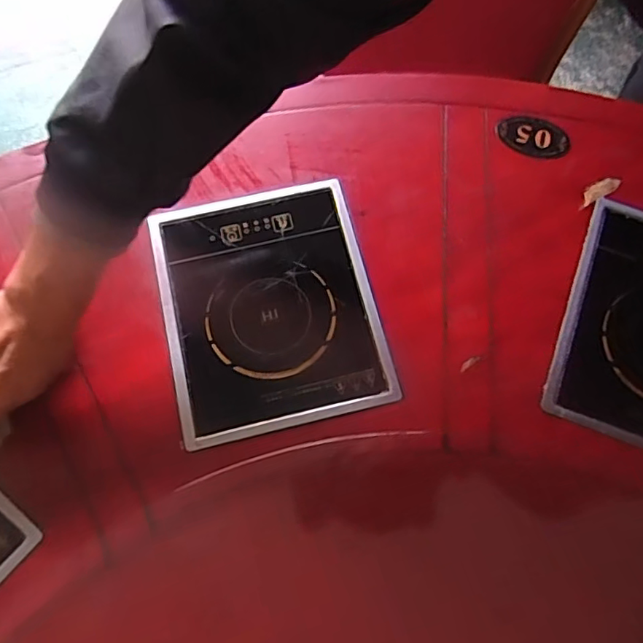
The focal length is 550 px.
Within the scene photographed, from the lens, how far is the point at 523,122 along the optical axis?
1.960 ft

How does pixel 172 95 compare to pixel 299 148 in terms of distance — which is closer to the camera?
pixel 172 95

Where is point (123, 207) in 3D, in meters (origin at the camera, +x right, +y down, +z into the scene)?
(-0.138, -0.079, 0.382)

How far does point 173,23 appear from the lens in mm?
296

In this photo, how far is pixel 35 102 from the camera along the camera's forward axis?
1.62 meters

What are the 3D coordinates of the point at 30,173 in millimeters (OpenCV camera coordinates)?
(-305, -155, 576)

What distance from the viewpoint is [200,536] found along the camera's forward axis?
464mm

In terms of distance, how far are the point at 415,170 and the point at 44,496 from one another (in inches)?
18.58

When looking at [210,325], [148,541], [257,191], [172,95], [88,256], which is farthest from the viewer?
[257,191]

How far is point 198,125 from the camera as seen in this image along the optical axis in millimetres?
353

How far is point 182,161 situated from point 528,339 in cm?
34.9

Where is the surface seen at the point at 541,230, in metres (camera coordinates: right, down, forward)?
(0.224, -0.093, 0.562)

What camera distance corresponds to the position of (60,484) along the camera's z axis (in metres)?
0.48

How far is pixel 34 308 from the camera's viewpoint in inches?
15.99

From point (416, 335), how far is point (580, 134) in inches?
11.84

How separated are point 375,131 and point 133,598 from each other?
503mm

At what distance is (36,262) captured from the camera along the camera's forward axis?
1.286 ft

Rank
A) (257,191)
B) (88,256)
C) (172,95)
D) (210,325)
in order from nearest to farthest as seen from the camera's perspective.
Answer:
(172,95), (88,256), (210,325), (257,191)

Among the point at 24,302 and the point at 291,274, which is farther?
the point at 291,274

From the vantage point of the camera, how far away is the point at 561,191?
1.905 feet

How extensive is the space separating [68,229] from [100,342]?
159 millimetres

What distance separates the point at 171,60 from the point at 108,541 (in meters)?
0.38

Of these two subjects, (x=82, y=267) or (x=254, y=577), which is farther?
(x=254, y=577)
